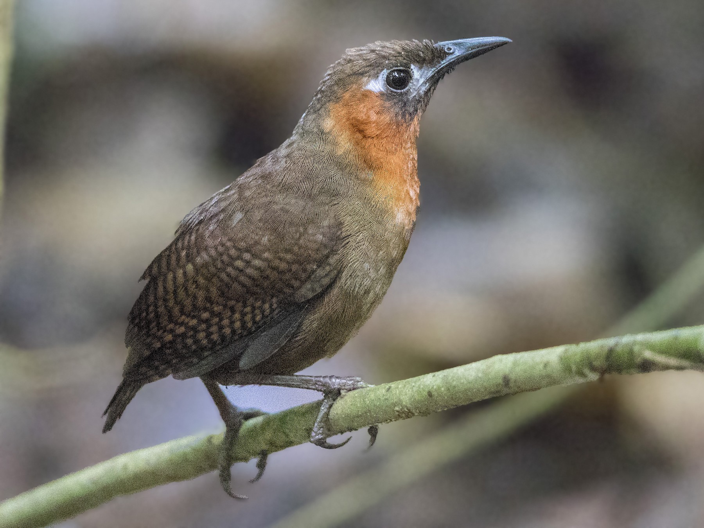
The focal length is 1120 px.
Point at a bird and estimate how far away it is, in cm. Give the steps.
Pixel: (293, 244)
Endpoints: (106, 431), (451, 40)
Size in the image = √((451 - 106)² + (431 - 40)²) = 521 px
True size ≈ 11.3 cm
Depth = focal length · true size / size in the image = 1120 · 11.3 / 521 = 24.3 cm
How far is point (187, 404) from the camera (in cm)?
29.6
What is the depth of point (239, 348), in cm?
24.3
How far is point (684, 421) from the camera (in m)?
0.328
